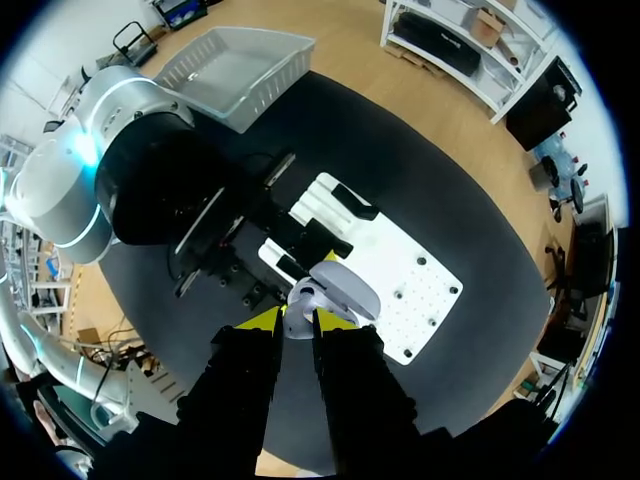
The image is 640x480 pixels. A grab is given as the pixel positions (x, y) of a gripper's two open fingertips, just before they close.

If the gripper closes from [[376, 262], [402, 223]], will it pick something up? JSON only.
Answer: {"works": false, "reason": "misses"}

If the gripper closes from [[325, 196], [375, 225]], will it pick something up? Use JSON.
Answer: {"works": true}

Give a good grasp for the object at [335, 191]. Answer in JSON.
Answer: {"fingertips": [[344, 217], [361, 194]]}

